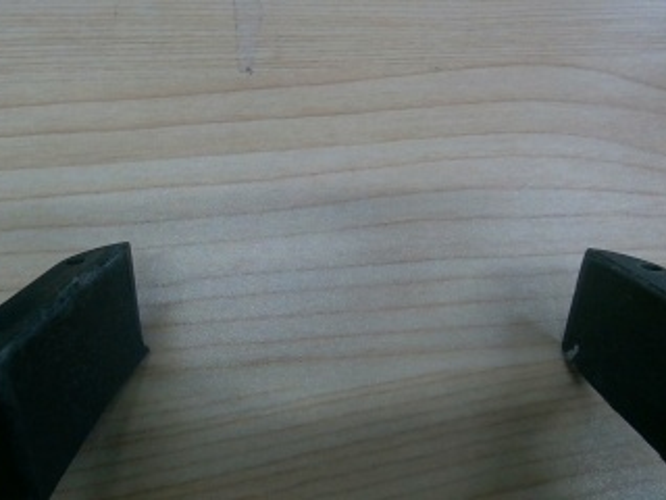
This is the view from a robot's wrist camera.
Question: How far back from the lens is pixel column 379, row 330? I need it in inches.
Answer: Looks like 4.0 inches.

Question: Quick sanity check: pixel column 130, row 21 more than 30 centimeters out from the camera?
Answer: no

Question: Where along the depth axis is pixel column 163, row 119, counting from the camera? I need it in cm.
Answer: Around 12.2 centimeters.

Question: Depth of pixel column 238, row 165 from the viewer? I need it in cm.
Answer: Its depth is about 11.8 centimeters.

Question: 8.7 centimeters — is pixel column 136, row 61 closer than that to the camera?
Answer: no

